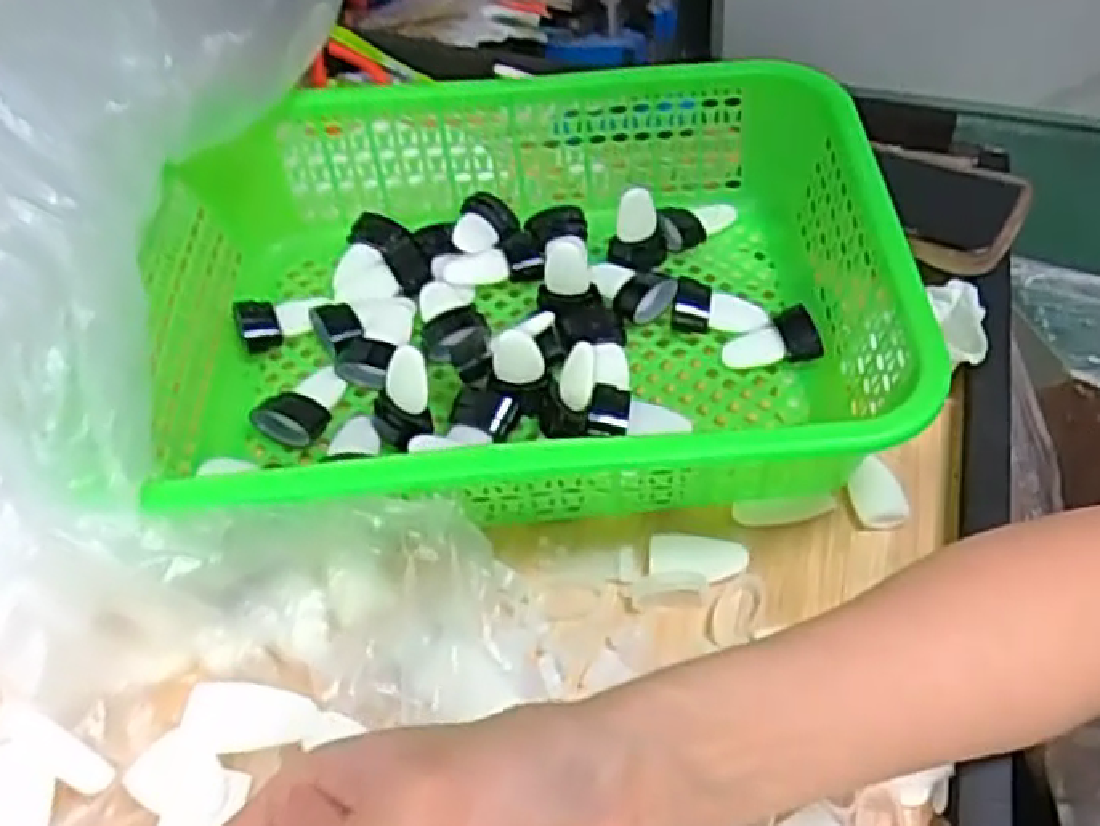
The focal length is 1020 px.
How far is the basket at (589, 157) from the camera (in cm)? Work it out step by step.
Endpoints: (152, 339), (925, 283)
True size ≈ 37.3 cm
Size in the image = √((925 − 152)² + (339 − 283)²) = 775 px
Depth = focal length × true size / size in the image = 1020 × 37.3 / 775 = 49.1 cm
